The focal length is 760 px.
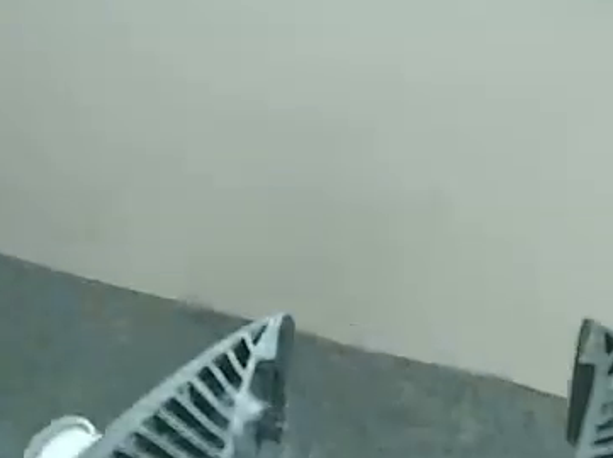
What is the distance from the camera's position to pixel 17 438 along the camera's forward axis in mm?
364

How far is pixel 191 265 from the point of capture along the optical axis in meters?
0.421

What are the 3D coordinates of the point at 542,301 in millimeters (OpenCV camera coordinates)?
(108, 33, 345)

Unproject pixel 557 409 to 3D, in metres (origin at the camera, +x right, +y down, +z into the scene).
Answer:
(0.120, 0.087, 0.363)

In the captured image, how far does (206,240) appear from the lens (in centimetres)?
40.7

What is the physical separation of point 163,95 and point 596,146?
0.198 meters

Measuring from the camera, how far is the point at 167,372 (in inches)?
15.50

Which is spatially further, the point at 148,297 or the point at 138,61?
the point at 148,297

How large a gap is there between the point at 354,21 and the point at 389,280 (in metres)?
0.131

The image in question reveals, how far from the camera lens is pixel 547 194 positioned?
0.314m

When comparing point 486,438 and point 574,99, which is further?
point 486,438

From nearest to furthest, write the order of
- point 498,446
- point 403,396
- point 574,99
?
point 574,99 → point 498,446 → point 403,396

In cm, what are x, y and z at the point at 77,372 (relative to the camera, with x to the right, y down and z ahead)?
(-11.3, 7.1, 39.6)

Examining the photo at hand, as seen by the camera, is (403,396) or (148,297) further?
(148,297)

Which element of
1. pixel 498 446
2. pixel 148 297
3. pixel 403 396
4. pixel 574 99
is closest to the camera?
pixel 574 99

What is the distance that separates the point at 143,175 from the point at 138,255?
0.054 metres

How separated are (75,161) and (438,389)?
0.221 metres

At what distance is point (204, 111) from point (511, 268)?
0.526 ft

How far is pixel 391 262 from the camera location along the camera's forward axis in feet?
1.203

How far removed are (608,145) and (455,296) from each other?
10.7 cm

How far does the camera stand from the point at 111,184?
1.348 ft

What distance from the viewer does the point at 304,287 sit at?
39.8 cm

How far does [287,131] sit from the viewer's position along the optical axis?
350 mm
